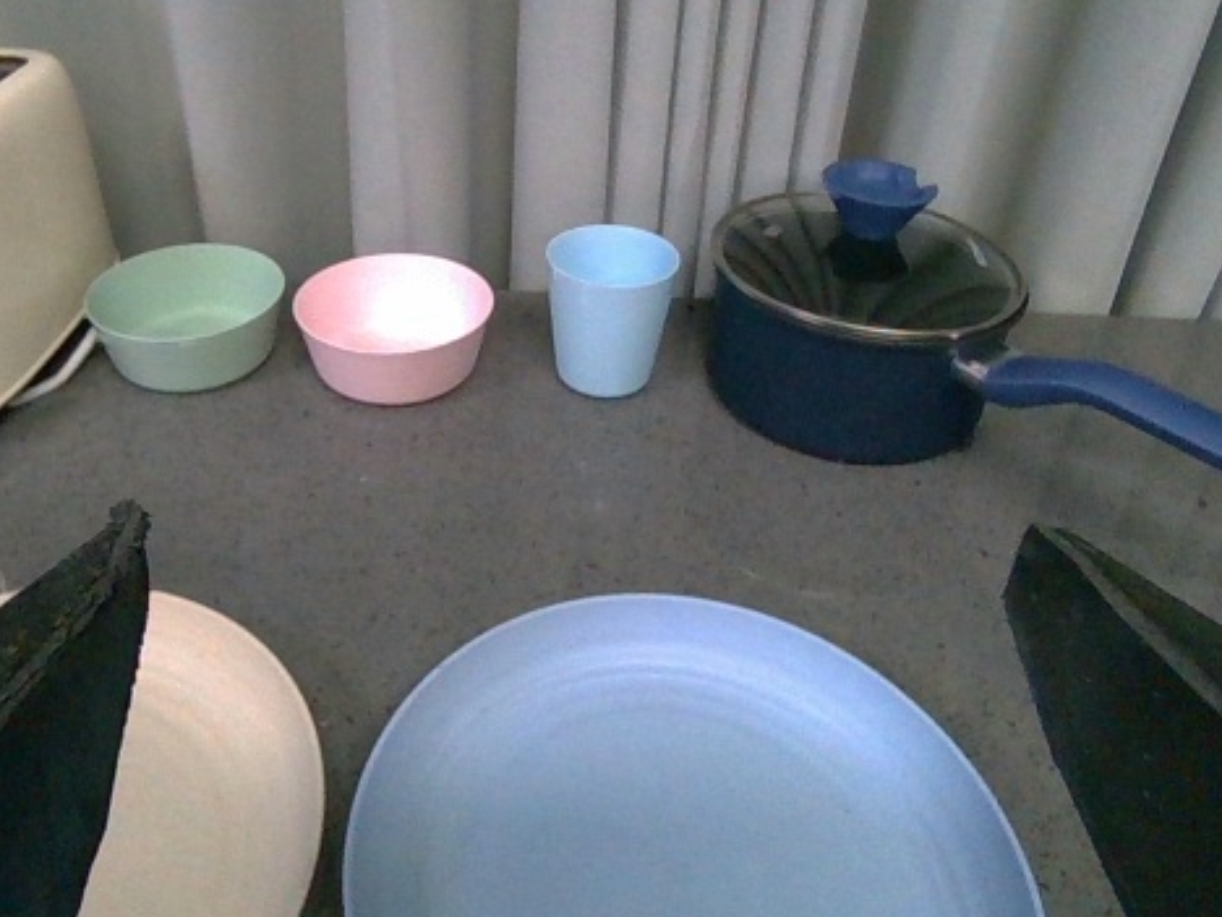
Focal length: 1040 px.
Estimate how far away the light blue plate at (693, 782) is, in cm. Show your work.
Physical size ≈ 21.2 cm
Edge pixels: (366, 764), (970, 764)
Size in the image = 970 − 366 = 604 px
Depth = focal length × physical size / size in the image = 1040 × 21.2 / 604 = 36.5 cm
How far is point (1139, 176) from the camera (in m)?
0.658
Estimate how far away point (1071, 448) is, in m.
0.576
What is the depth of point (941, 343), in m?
0.515
